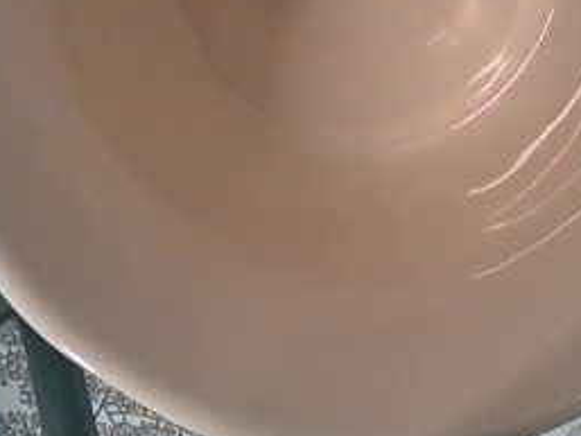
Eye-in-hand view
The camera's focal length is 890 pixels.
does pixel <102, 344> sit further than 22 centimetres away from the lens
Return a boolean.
False
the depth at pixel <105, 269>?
0.11 metres
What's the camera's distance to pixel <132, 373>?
0.10 metres
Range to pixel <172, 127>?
0.13 metres
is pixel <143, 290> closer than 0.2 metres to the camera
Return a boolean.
True
